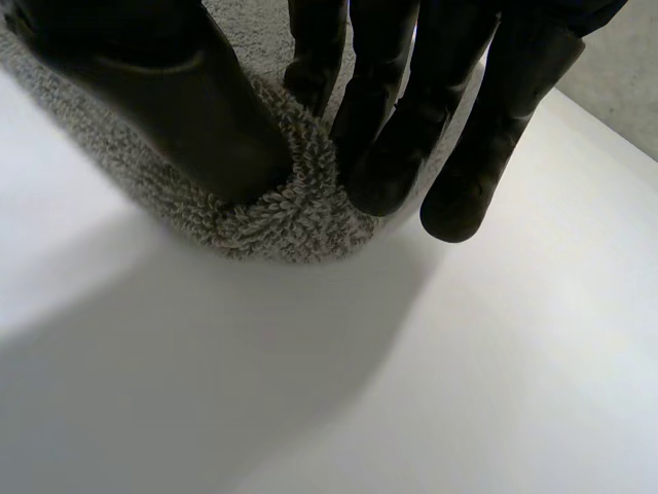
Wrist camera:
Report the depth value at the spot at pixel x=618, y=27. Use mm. Somewhere near 511 mm.
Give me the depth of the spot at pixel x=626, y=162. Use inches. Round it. The camera is 18 in from the spot at pixel x=626, y=162.
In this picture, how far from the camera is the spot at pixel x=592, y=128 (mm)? 510 mm from the camera.
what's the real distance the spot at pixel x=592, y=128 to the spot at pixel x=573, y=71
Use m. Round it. Around 0.10 m, point to point.
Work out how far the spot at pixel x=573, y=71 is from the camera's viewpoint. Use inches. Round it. That's 22 in.
